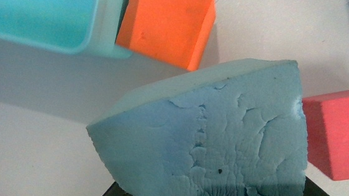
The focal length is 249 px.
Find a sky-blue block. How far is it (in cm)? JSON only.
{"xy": [222, 136], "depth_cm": 7.3}
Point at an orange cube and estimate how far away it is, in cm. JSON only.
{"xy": [166, 21], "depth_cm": 19.0}
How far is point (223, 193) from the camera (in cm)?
7.5
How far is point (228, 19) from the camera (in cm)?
24.3
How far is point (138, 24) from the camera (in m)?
0.192
